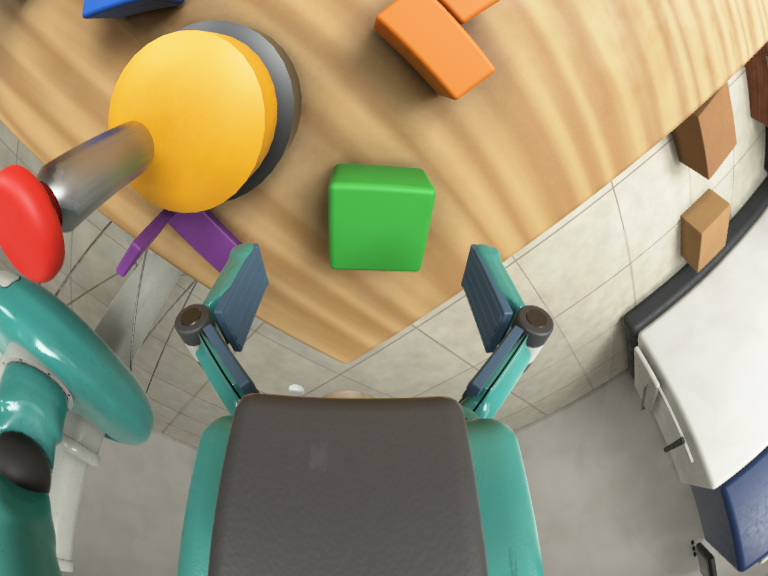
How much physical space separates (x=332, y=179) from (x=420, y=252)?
69 millimetres

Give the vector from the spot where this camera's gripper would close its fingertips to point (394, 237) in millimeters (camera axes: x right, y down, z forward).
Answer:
(15, -18, 37)

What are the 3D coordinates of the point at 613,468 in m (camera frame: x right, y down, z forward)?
(2.234, 1.757, 1.858)

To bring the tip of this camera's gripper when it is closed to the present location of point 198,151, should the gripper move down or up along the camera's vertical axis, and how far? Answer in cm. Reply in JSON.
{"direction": "up", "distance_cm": 5.2}

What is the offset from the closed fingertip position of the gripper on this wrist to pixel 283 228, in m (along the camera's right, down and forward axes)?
(-0.065, -0.032, 0.071)

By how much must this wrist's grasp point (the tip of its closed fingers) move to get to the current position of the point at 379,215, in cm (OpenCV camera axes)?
(0.7, -2.9, 2.6)

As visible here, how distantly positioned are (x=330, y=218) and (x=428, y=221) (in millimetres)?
56

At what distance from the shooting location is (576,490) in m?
2.00

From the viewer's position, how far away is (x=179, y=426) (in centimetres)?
247.0

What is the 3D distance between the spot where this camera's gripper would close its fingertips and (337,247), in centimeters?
4.5

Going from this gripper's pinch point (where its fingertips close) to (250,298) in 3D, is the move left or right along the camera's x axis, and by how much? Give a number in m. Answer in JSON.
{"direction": "left", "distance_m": 0.048}

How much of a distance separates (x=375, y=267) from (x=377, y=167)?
64mm

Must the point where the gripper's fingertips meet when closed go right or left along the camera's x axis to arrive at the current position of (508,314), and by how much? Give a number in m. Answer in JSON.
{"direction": "right", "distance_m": 0.053}

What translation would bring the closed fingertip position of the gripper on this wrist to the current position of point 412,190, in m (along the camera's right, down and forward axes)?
(0.025, -0.041, 0.018)

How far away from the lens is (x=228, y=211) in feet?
0.63

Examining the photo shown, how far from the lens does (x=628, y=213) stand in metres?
1.08

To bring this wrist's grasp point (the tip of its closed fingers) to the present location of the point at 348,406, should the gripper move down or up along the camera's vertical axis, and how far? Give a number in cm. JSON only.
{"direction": "down", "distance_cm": 2.7}

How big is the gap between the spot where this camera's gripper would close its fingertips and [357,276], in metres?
0.11

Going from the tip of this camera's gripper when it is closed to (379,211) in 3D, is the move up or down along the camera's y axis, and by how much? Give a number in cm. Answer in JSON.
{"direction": "up", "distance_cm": 3.1}

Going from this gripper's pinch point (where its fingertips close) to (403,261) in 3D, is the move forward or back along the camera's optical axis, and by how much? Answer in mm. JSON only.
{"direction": "forward", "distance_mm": 49}
